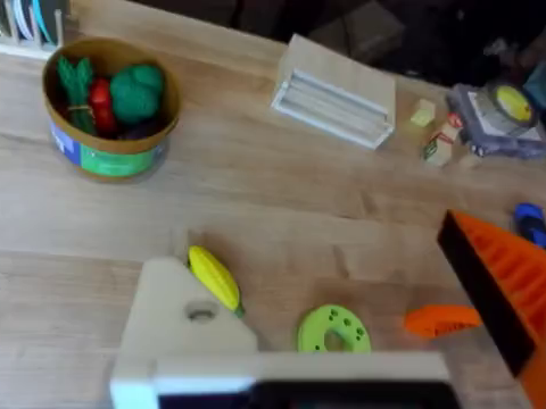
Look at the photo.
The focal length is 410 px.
Q1. closest to cam between the surface at 440,140 and the bucket at pixel 110,118? Answer in a sentence.
A1. The bucket at pixel 110,118 is nearer.

Q2. Has the surface at 24,265 got more than 30 inches of space between it and the camera? Yes or no?
A2. no

Q3. From the viewpoint of this shot, is the surface at 348,260 under 10 inches away? Yes or no?
A3. no

